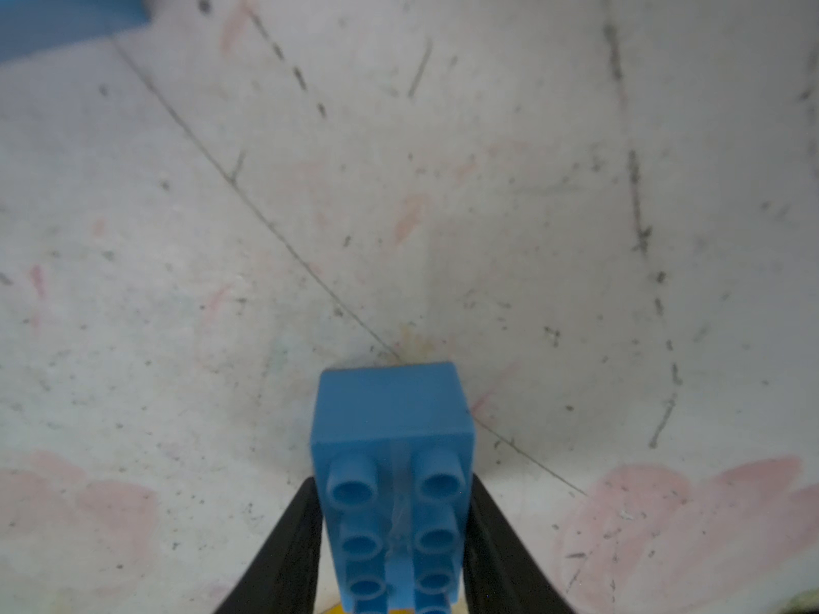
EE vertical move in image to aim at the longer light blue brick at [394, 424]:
Up.
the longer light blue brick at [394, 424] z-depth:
2.7 in.
